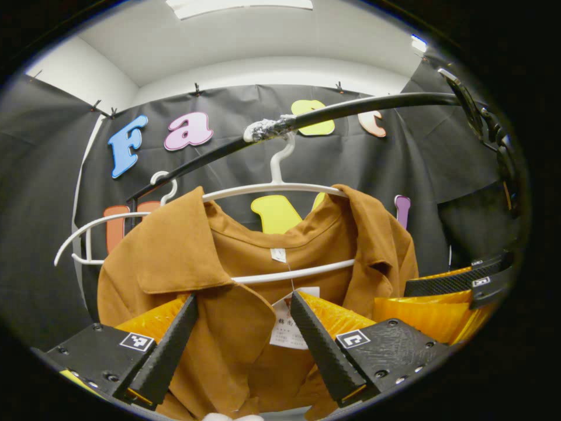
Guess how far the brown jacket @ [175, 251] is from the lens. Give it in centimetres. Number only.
12.4
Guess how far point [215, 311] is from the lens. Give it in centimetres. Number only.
12.6
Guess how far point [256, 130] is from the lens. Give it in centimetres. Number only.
18.4
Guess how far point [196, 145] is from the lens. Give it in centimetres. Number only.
64.2
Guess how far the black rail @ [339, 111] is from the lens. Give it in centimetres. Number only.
15.7
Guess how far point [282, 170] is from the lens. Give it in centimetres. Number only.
66.2
